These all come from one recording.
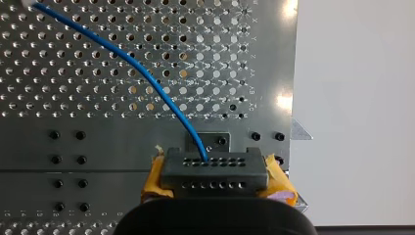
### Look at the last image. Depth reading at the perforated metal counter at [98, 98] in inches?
13.7 inches

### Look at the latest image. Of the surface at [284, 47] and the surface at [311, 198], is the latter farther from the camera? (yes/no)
yes

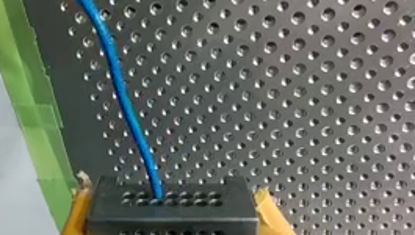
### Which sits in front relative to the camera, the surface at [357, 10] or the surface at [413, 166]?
the surface at [357, 10]

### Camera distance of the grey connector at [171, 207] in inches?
4.4 inches

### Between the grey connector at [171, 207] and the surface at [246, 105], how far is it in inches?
11.1 inches

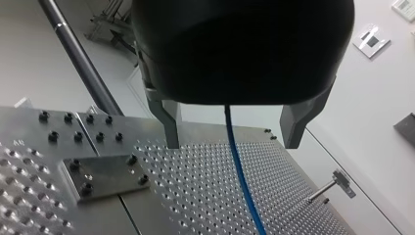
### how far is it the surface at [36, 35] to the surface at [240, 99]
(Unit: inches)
77.9 inches

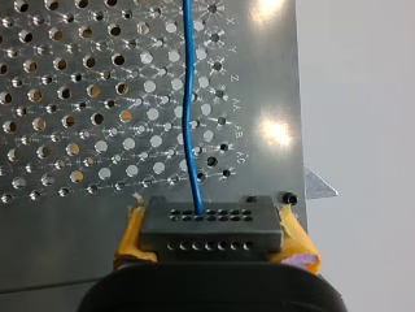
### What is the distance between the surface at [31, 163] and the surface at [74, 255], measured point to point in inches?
2.9 inches

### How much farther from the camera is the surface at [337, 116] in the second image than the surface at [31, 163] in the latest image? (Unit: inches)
4.3 inches

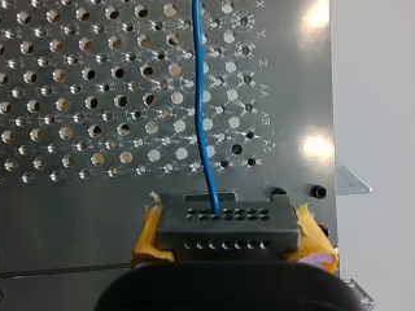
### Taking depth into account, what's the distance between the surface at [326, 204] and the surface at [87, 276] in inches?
7.2 inches

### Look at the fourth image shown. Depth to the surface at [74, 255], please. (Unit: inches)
11.4 inches

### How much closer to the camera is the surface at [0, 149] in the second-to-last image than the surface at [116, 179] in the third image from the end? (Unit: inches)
2.4 inches

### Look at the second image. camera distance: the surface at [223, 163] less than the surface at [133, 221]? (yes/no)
no

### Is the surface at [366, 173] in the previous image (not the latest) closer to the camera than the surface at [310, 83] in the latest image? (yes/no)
no

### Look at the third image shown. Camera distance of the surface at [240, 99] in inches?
3.5 inches

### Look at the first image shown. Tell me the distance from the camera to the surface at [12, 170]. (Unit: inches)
14.2 inches

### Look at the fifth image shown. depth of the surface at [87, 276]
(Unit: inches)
11.3 inches

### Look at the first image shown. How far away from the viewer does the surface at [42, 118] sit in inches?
13.8 inches

